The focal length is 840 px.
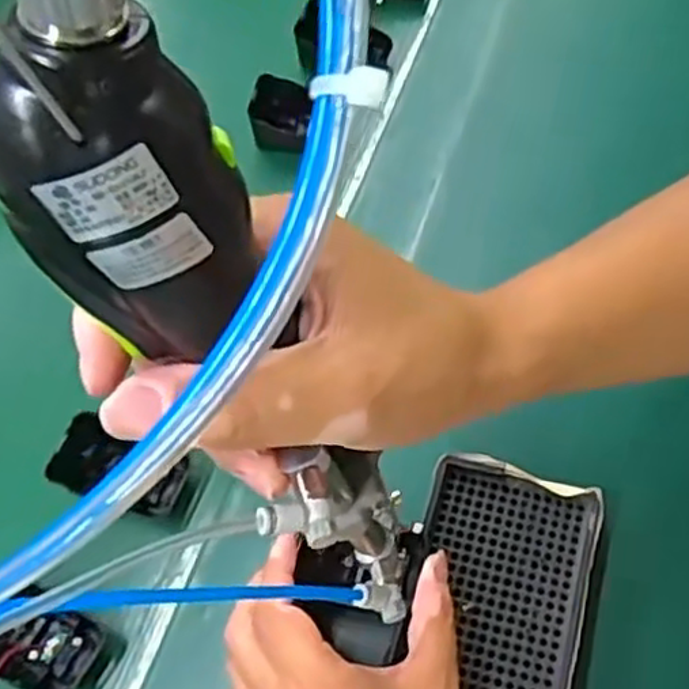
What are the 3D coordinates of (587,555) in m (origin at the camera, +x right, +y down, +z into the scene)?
(0.133, 0.112, 0.441)

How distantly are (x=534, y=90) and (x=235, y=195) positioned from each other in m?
0.504

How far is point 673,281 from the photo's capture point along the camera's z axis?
32.0 cm

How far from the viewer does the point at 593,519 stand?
1.454 feet

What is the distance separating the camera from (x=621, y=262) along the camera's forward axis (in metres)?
0.320

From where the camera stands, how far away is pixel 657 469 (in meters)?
0.455

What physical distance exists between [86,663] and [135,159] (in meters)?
0.370

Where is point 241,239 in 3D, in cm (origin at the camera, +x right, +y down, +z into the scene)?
(-2.4, -2.6, 21.3)

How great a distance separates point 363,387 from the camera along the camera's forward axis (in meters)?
0.238

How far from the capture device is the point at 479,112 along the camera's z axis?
620 mm

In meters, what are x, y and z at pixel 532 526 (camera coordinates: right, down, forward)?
(0.105, 0.099, 0.455)

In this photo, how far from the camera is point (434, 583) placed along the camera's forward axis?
1.379 ft

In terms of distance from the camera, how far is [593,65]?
67.1 centimetres

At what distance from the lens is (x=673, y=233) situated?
33.1 centimetres

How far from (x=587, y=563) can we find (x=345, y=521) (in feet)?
0.667

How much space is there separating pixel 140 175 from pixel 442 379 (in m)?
0.116

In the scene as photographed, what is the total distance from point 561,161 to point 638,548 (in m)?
0.318
